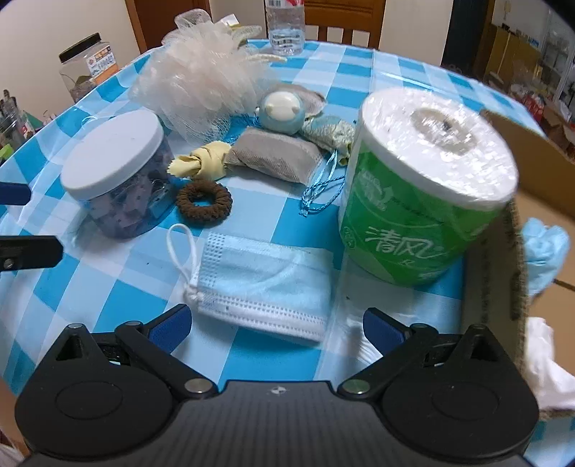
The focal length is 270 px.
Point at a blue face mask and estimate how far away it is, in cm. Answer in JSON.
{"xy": [260, 286], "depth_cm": 15.0}
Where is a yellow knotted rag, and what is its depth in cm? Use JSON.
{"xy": [204, 162], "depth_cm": 22.0}
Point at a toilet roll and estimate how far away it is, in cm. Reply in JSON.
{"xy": [432, 172], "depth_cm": 9.9}
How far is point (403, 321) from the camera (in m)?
0.16
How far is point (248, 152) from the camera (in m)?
0.23
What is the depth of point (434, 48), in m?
1.27
